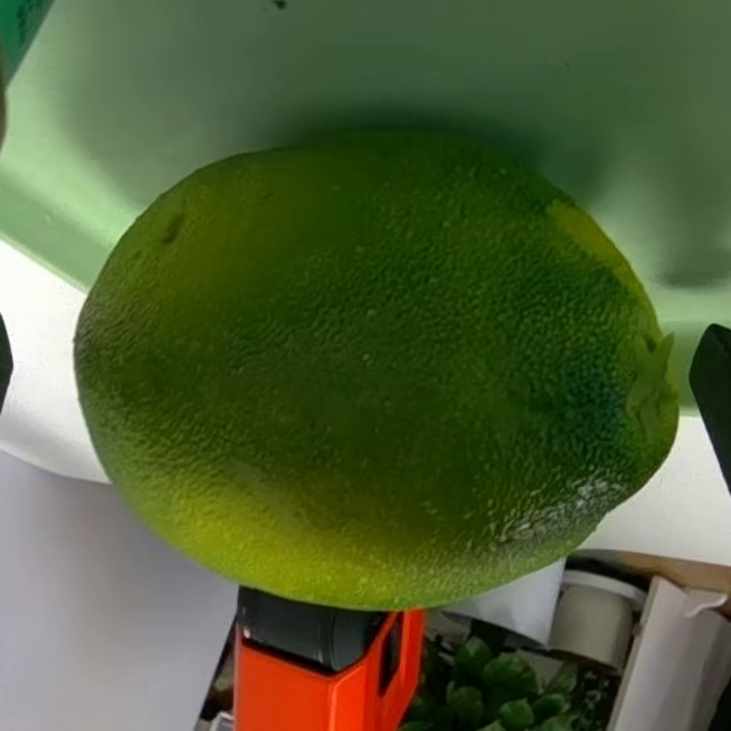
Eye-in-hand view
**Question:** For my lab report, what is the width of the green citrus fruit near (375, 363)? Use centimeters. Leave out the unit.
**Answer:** 6.9

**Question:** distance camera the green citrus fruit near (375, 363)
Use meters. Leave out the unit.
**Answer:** 0.093

